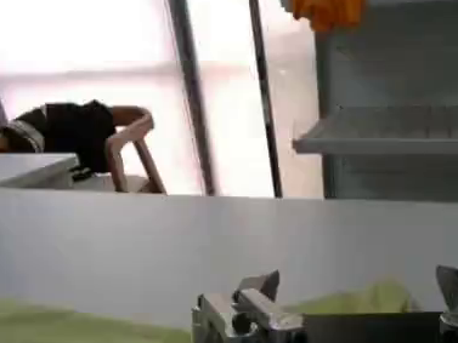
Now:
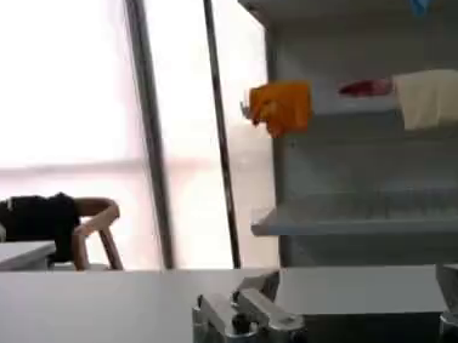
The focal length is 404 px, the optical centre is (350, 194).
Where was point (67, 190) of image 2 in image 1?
[101, 98]
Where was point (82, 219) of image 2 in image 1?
[117, 129]
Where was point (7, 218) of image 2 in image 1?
[44, 126]
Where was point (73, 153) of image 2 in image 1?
[104, 56]
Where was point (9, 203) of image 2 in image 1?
[44, 110]
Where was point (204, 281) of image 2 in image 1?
[235, 215]
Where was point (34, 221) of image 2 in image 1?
[70, 129]
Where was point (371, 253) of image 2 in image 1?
[425, 176]
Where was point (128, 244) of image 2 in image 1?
[164, 156]
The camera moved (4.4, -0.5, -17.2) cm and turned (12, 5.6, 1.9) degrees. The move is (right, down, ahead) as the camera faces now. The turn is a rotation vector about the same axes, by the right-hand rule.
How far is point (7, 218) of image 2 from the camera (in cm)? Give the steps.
Match in image 1: (44, 126)
Lens distortion: too large to triangulate
Depth by eye ~ 166.7 cm
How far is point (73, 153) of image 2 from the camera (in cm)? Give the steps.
Match in image 1: (104, 56)
Lens distortion: small
Corrected for the turn = (104, 56) rotated by (-12, -5.6, -1.9) degrees = (57, 148)
Parallax in x = 57 - 73 = -16 px
Pixels from centre = 57 - 350 = -293 px
Depth = (focal length * move right - pixels from centre * move ahead) / parallax = (404 * 4.4 - (-293) * (-17.2)) / (-16) = (1777.6 - 5039.6) / (-16) = -3262 / (-16) = 203.9 cm
